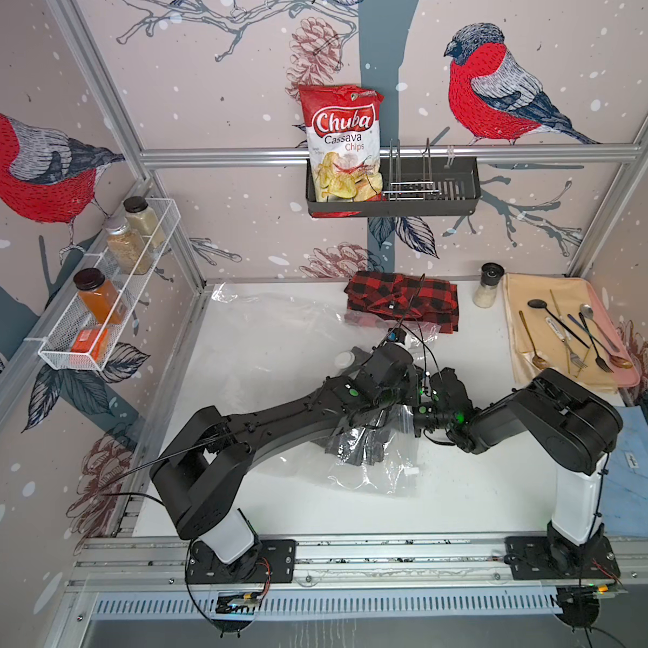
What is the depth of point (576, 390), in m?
0.56
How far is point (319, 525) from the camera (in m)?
0.81
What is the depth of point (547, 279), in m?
1.22
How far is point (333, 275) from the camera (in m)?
1.27
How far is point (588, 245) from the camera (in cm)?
116.6
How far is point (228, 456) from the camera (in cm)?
43.7
